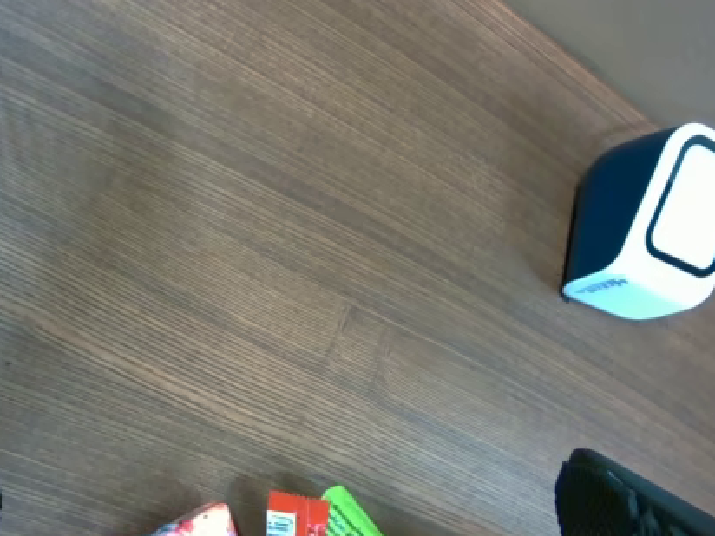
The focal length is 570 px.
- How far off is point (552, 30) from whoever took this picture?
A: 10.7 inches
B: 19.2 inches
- B
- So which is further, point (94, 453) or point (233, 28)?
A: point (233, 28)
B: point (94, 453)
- A
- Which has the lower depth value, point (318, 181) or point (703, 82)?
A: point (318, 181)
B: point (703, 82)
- A
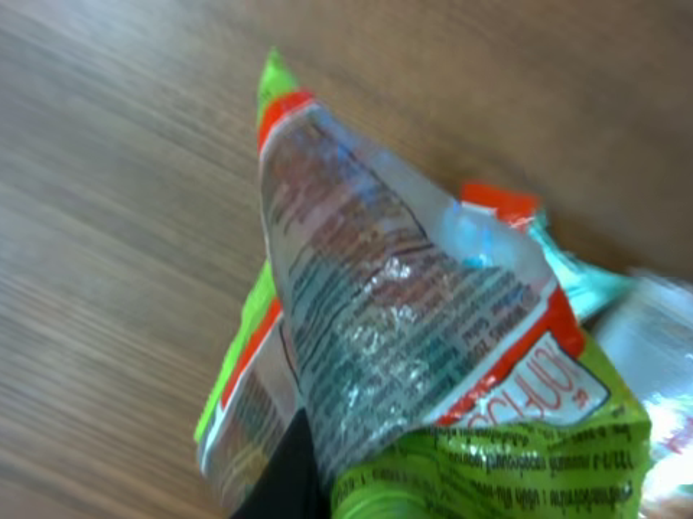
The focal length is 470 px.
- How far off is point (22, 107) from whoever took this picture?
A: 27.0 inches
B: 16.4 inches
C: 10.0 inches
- C
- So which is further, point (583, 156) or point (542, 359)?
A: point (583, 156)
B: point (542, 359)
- A
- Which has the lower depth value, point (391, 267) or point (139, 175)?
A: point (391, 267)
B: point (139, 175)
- A
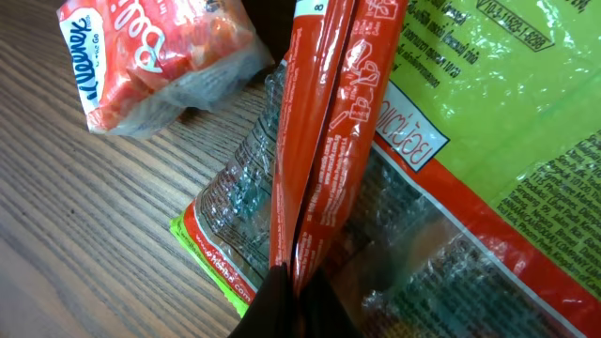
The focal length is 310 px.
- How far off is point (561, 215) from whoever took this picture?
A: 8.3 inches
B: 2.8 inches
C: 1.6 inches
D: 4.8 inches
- B
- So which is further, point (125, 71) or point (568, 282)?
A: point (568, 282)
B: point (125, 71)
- B
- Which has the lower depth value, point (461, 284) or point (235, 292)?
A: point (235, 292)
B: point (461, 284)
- B
